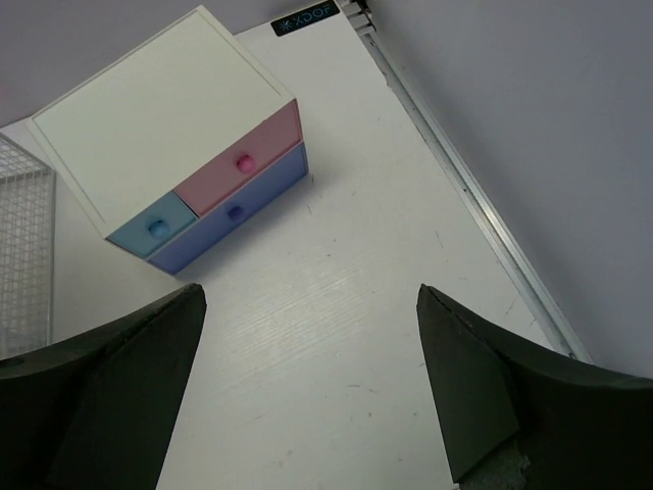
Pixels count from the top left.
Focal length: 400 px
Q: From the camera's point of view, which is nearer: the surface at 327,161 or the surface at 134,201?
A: the surface at 134,201
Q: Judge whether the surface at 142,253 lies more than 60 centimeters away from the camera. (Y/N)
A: N
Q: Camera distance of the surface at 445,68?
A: around 53.6 centimeters
